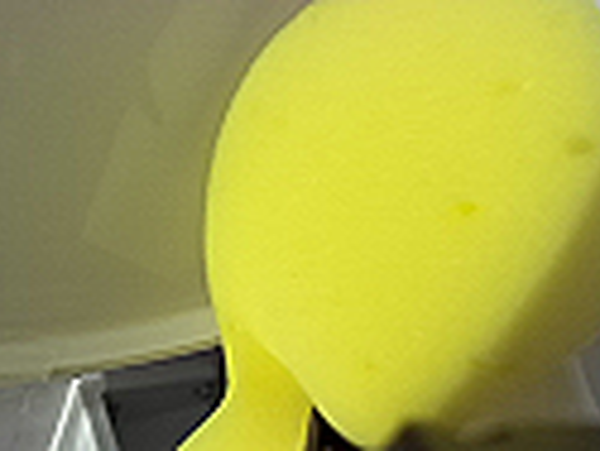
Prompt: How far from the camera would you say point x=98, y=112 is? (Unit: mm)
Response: 152

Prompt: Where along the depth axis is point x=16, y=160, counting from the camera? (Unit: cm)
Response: 14.6

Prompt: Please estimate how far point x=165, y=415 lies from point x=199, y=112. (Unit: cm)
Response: 82.3

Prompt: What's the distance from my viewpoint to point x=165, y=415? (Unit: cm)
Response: 82.9

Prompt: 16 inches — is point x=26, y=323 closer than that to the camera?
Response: Yes.

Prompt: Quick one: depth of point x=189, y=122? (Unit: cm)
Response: 16.4

